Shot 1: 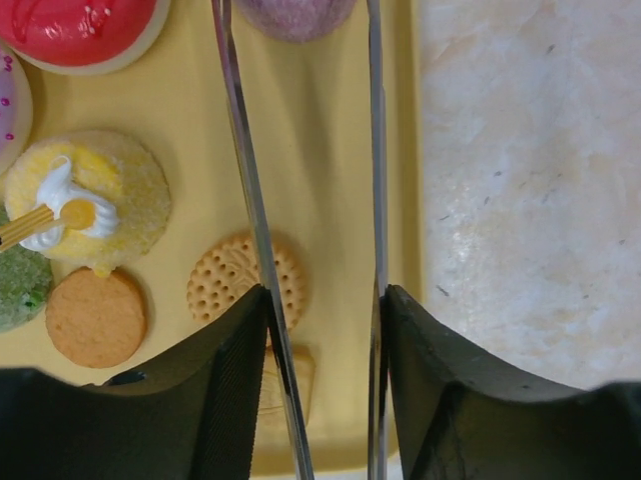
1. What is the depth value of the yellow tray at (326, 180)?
18.1 cm
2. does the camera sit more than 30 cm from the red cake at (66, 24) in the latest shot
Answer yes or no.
no
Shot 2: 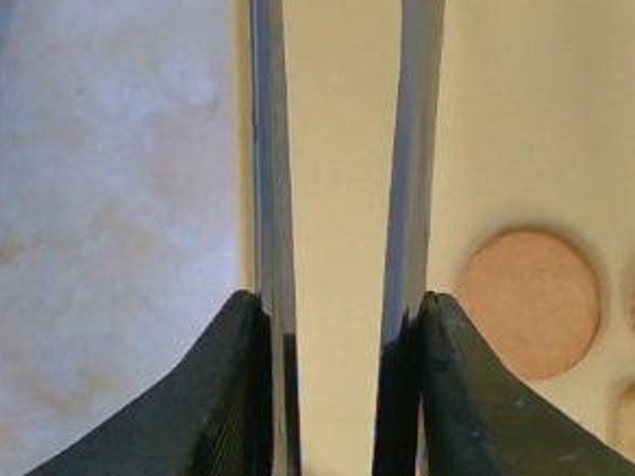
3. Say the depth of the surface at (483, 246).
27.3 cm
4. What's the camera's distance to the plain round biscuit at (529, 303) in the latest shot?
27.0 cm
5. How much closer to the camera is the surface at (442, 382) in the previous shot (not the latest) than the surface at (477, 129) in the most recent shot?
20.0 cm
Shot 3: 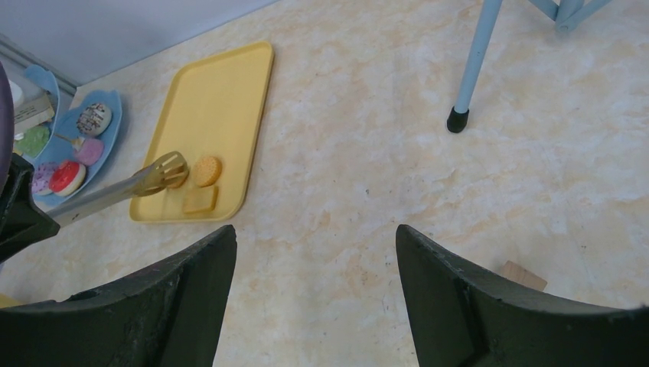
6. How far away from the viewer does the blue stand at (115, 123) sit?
63.2 cm
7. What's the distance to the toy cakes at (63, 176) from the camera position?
59.4 cm
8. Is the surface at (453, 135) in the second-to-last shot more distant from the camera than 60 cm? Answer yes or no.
no
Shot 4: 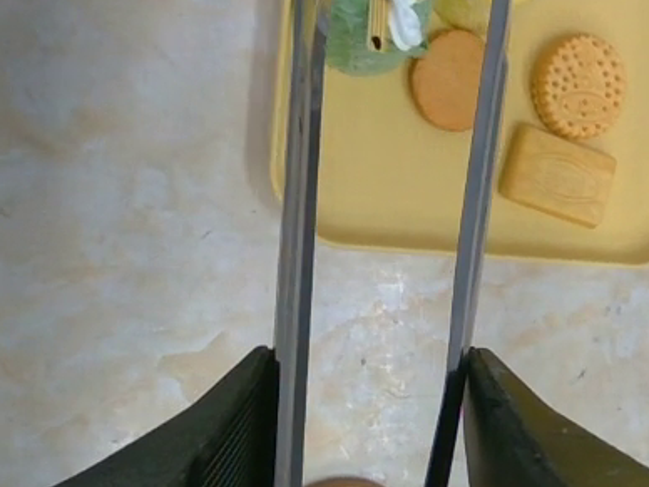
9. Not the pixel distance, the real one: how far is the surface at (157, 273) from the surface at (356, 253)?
8.6 cm
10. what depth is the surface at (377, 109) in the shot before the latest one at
40.7 cm
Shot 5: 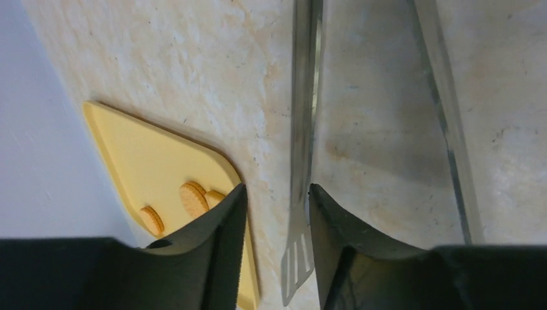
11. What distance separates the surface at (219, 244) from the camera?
7.6 cm
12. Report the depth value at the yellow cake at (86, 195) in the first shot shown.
14.8 cm
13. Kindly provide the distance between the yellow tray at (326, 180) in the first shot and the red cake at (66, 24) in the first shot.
10.5 cm
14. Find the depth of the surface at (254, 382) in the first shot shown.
11.1 cm
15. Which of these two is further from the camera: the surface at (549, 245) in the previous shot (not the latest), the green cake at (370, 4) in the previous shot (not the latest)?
the surface at (549, 245) in the previous shot (not the latest)
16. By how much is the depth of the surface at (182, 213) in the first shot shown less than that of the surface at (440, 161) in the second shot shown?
9.8 cm
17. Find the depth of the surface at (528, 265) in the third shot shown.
27.9 cm
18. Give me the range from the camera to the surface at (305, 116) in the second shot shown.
29.4 cm
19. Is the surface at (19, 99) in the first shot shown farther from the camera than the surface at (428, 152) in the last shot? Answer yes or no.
yes
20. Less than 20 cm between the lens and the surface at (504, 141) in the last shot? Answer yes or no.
yes
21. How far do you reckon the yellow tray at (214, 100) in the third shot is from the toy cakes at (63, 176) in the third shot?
32.0 cm
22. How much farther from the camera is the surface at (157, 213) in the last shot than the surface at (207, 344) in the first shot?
32.7 cm
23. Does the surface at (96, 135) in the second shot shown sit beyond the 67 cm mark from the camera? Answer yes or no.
no
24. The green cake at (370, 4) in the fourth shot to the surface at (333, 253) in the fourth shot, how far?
10.4 cm
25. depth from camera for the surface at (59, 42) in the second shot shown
32.7 cm
